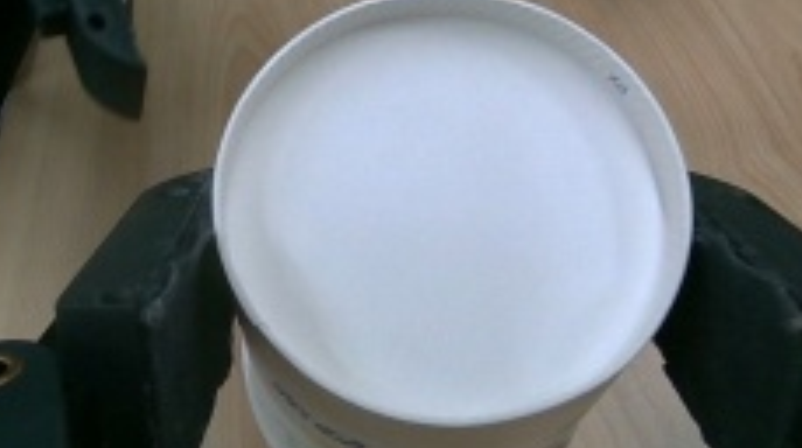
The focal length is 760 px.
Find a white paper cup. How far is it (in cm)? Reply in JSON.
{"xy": [453, 201], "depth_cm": 8.8}
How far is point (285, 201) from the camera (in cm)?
8.8
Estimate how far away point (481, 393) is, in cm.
7.8
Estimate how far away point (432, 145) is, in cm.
9.0
